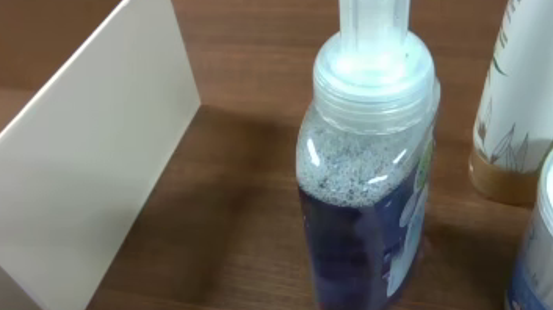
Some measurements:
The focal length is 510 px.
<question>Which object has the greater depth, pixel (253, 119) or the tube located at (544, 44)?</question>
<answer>pixel (253, 119)</answer>
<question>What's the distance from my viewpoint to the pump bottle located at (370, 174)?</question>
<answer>around 16.7cm</answer>
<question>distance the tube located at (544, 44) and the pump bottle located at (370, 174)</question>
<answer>around 10.3cm</answer>
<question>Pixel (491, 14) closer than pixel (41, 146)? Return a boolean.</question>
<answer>false</answer>
